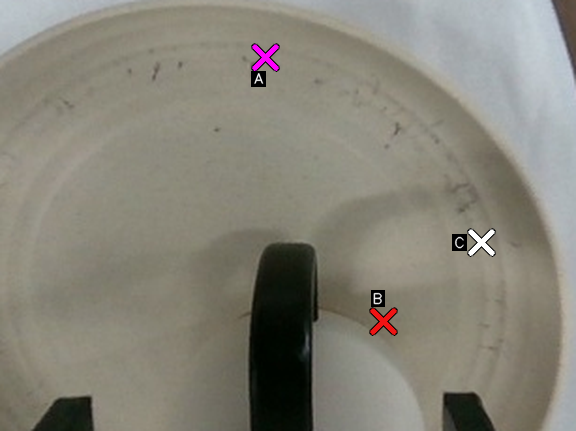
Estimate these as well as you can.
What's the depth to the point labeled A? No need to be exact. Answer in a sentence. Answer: The distance between the lens and the point labeled A is 0.23 metres.
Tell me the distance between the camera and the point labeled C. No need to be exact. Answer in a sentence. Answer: The camera is separated from the point labeled C by 0.24 metres.
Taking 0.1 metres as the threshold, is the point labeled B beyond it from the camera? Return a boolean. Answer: True
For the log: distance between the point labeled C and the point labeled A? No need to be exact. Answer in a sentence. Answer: The direct distance between the point labeled C and the point labeled A works out to 0.09 metres.
